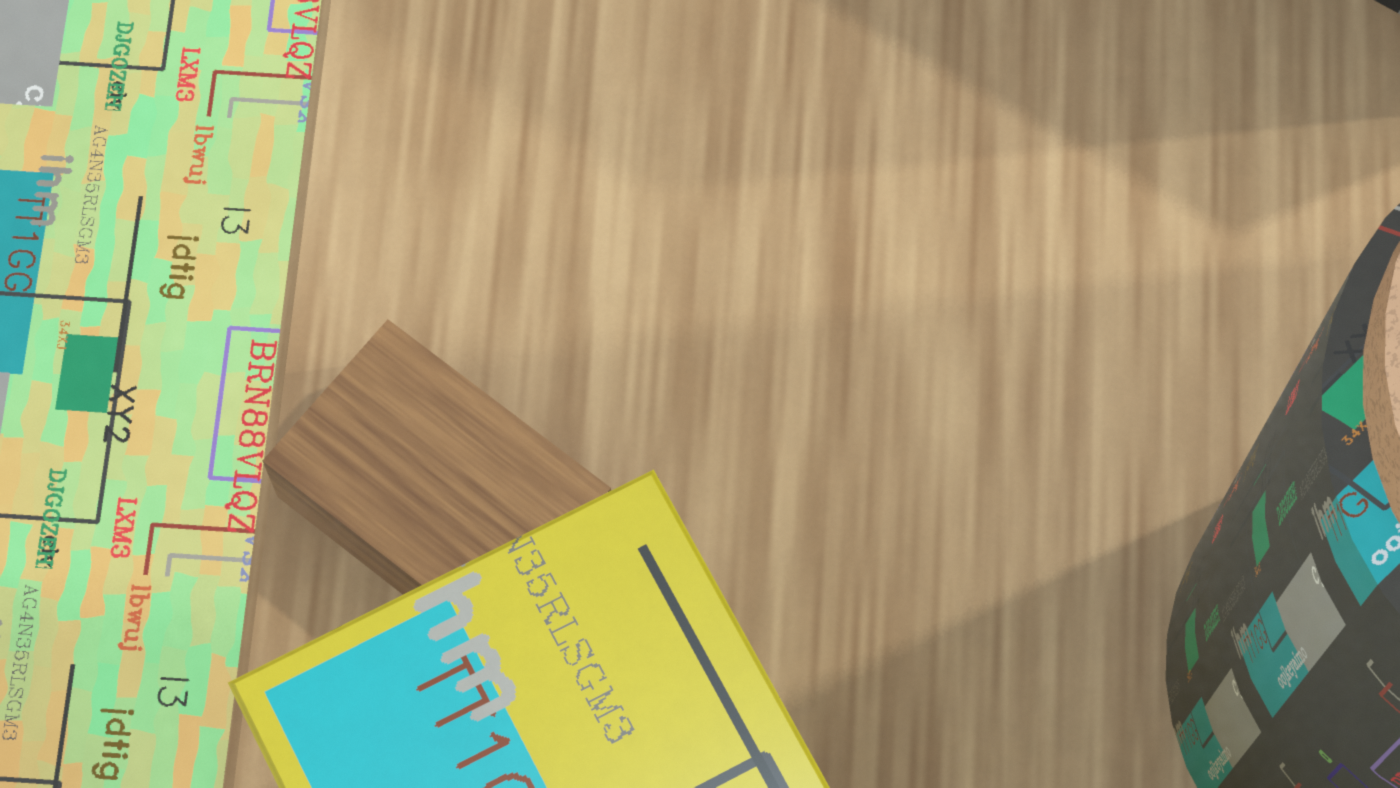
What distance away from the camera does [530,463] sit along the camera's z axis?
0.440 meters

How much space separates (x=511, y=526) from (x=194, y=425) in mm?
852

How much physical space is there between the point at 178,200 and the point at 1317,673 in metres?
1.000

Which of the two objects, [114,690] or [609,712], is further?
[114,690]

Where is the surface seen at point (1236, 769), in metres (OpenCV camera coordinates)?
(0.075, 0.053, 0.411)

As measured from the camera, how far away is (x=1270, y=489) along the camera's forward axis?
36.3 centimetres

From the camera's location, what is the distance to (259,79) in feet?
4.345

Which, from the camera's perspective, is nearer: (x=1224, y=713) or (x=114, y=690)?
(x=1224, y=713)

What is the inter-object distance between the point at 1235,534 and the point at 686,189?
125 mm

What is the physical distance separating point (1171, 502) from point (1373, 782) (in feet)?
0.312

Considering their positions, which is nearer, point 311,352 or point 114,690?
point 311,352

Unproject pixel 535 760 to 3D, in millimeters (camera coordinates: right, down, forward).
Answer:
(-21, 46, 369)

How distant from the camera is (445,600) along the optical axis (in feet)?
1.236

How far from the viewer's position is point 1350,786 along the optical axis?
0.376m

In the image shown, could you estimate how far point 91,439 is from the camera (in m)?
1.265

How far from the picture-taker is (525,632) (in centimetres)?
37.5

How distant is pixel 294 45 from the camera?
52.38 inches
